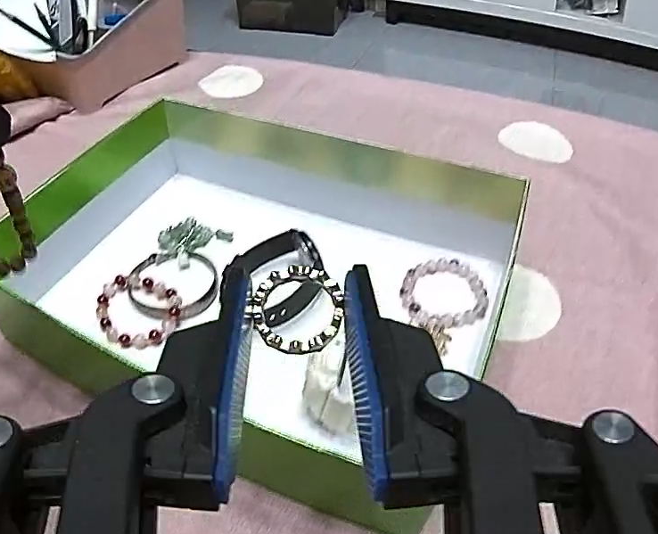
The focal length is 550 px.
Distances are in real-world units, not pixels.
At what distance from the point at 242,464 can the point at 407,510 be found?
8.1 cm

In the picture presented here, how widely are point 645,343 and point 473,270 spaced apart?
0.13m

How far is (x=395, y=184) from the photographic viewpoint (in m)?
0.36

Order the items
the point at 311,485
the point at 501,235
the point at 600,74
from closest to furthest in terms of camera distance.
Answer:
the point at 311,485 < the point at 501,235 < the point at 600,74

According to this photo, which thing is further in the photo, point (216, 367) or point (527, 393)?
point (527, 393)

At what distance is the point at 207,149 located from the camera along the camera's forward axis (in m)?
0.41

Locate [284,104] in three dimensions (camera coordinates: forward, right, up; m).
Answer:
(0.531, -0.044, 0.162)

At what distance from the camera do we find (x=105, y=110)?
529 millimetres

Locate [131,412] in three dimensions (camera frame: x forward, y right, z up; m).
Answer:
(0.073, -0.027, -0.022)

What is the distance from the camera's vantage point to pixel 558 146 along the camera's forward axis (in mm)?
474

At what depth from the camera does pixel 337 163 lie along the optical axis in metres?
0.36

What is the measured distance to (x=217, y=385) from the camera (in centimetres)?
8.3

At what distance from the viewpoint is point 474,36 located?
1.77 m

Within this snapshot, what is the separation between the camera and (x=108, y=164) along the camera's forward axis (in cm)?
36.1

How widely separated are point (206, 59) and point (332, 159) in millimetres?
333

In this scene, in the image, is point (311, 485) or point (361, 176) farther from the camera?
point (361, 176)

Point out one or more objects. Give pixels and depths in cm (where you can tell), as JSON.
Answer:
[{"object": "beaded ring bracelet", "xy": [297, 309]}, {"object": "green box", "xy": [309, 136], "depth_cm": 36.0}]

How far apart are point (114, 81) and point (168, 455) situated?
21.84 inches
